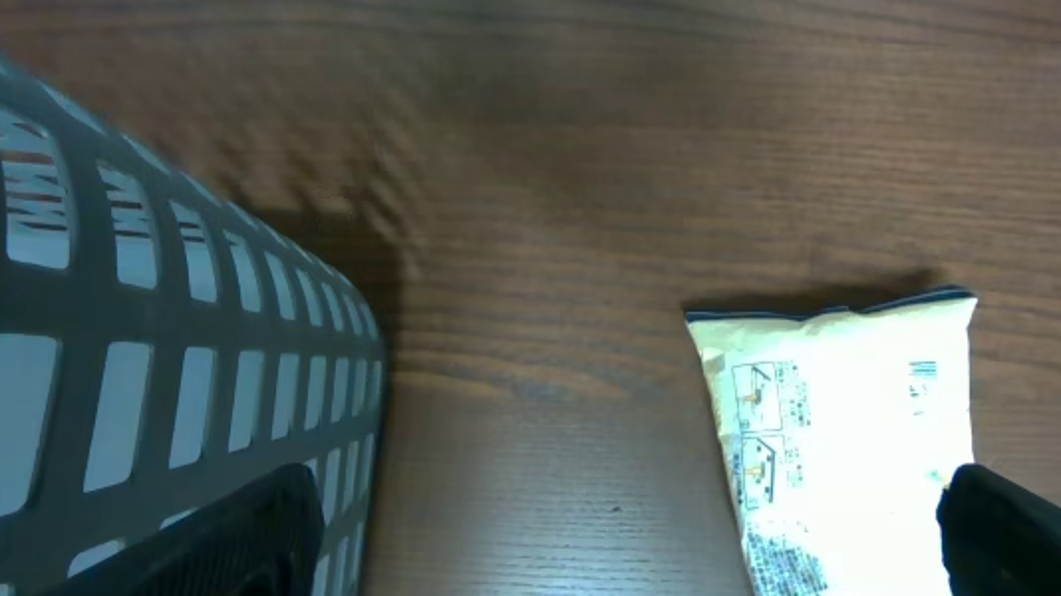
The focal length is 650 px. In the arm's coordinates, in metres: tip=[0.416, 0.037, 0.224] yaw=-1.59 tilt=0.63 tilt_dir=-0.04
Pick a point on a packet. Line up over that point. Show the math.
Packet: pixel (839, 384)
Where the gripper would land: (614, 421)
Offset right in the image ≈ 0.100 m
Offset up in the image ≈ 0.019 m
Image right, in the arm's axes = (cos(yaw), sin(yaw)) = (cos(-1.59), sin(-1.59)) = (-0.019, -1.000)
Image up, in the arm's axes = (-sin(yaw), cos(yaw)) = (1.000, -0.019)
Move = offset right · image right + offset up · image up = 0.100 · (-0.019, -1.000) + 0.019 · (1.000, -0.019) = (0.017, -0.100) m
Target = tip + move = (0.416, 0.037) + (0.017, -0.100) = (0.433, -0.063) m
Distance to move = √(0.017² + (-0.100)²) = 0.101 m
Already lined up (within 0.02 m)? 0.101 ≥ 0.02, so no
